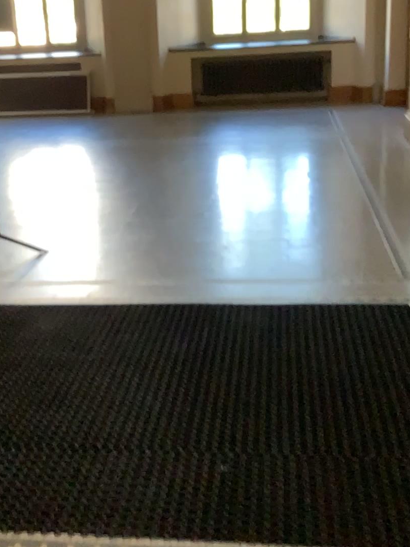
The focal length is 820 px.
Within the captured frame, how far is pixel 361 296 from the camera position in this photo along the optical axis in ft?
14.2

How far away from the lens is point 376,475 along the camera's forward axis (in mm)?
2713

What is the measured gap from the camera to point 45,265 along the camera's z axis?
16.1 ft

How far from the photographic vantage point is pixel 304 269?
185 inches

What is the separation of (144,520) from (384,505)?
731 mm

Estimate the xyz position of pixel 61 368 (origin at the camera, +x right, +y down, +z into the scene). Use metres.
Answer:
(-0.63, 0.42, 3.57)

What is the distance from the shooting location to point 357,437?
9.65 ft

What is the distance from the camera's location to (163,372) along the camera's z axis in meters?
3.50

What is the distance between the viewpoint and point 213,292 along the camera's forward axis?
4.42 m

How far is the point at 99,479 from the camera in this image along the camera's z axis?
2720 millimetres

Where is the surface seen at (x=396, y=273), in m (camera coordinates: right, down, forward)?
(1.06, 0.00, 4.63)

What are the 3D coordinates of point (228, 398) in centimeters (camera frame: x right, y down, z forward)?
(9, 49, 325)

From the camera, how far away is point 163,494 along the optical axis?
263 centimetres
